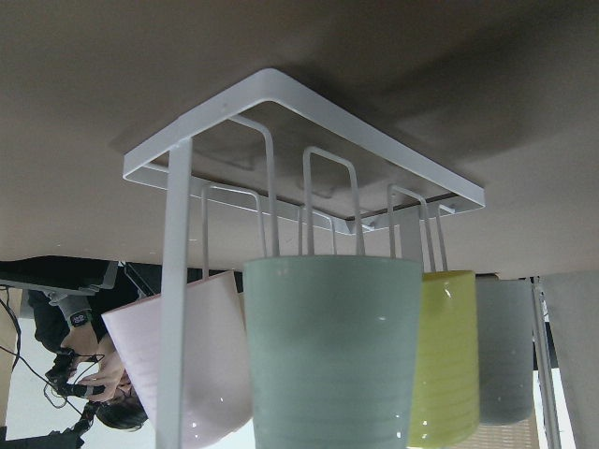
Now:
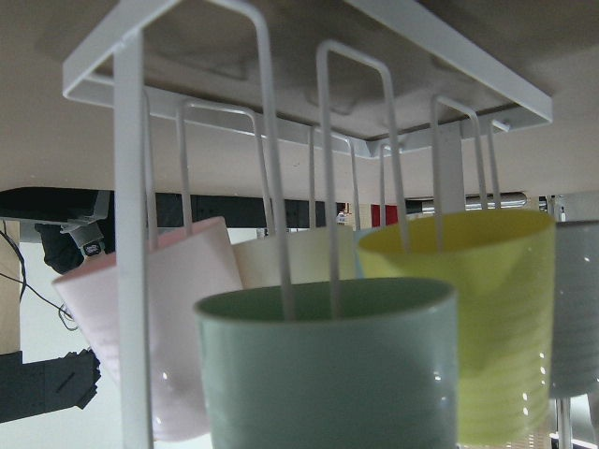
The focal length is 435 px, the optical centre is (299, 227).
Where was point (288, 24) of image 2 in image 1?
[285, 135]
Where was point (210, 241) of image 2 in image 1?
[224, 285]
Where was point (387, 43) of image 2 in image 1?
[353, 148]
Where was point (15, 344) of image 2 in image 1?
[1, 419]
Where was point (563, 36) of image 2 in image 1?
[474, 146]
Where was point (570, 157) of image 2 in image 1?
[522, 239]
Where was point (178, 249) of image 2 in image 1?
[201, 286]
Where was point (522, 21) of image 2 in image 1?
[442, 136]
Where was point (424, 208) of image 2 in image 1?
hidden
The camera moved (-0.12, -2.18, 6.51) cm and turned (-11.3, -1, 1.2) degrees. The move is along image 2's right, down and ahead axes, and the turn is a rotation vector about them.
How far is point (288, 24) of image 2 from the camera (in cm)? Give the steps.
In image 1: (285, 135)
Lens distortion: small
With the camera's turn undone = (285, 135) rotated by (11.3, 1, -1.2) degrees = (289, 41)
Disparity in y = 41 − 24 = 17 px
Pixels from centre = 41 − 227 = -186 px
Depth = (focal length × move down − pixels from centre × move ahead) ÷ disparity = (435 × (-2.18) − (-186) × 6.51) ÷ 17 = (-948.3 − (-1210.86)) ÷ 17 = 262.56 ÷ 17 = 15.4 cm
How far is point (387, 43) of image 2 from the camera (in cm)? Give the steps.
In image 1: (353, 148)
Lens distortion: small
With the camera's turn undone = (353, 148) rotated by (11.3, 1, -1.2) degrees = (361, 53)
Disparity in x = 361 − 387 = -26 px
Pixels from centre = 361 − 299 = 62 px
Depth = (focal length × move right − pixels from centre × move ahead) ÷ disparity = (435 × (-0.12) − 62 × 6.51) ÷ (-26) = (-52.2 − 403.62) ÷ (-26) = -455.82 ÷ (-26) = 17.5 cm
